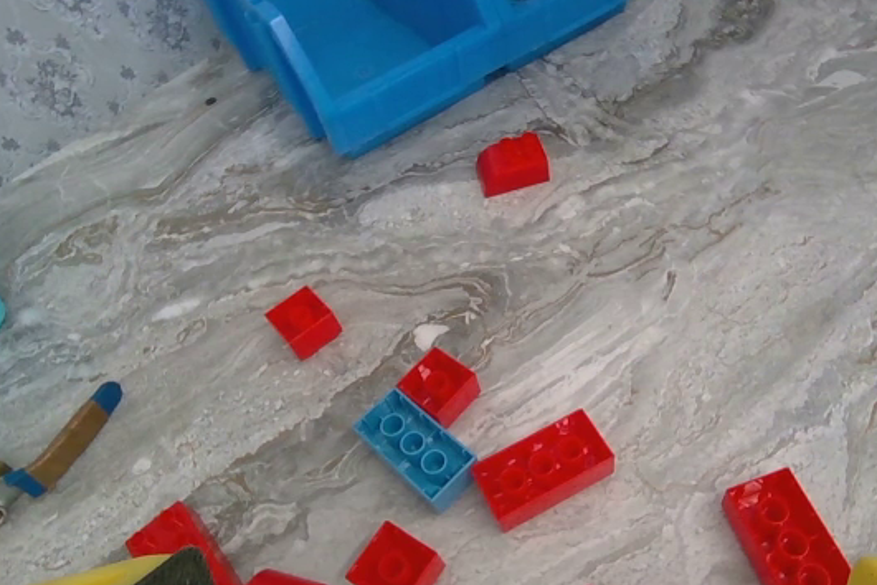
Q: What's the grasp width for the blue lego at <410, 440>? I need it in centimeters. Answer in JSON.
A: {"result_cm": 3.1}
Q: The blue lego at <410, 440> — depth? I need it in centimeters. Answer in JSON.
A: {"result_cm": 33.5}
